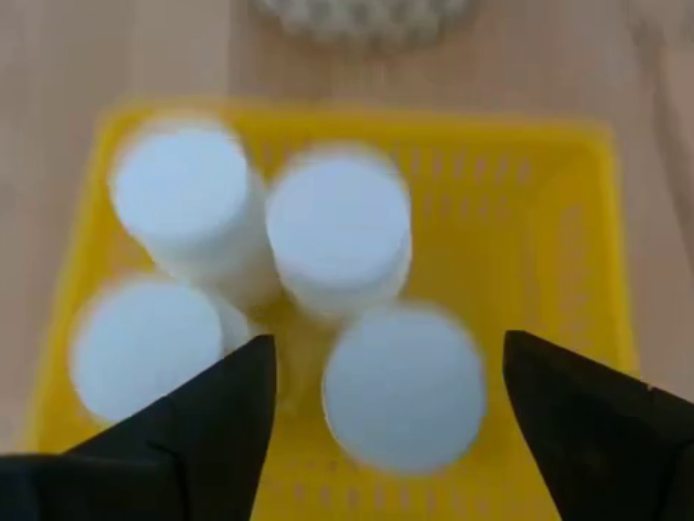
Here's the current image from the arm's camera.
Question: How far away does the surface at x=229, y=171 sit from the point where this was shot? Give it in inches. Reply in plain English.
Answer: The z-distance from the camera to the surface at x=229, y=171 is 4.6 inches.

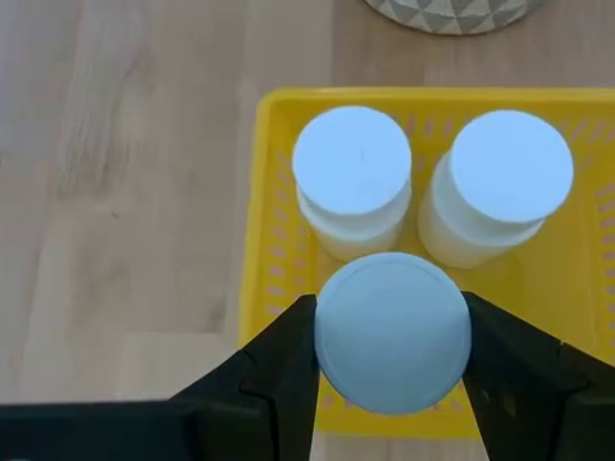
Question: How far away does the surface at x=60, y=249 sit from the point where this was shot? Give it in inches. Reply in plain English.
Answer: The z-distance from the camera to the surface at x=60, y=249 is 8.2 inches.

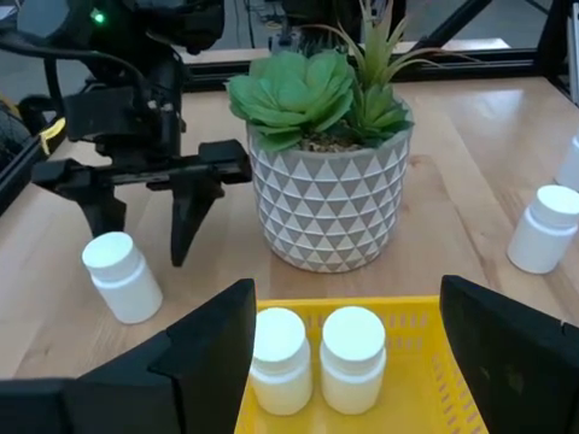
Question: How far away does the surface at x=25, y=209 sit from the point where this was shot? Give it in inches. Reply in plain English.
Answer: The z-distance from the camera to the surface at x=25, y=209 is 17.5 inches.

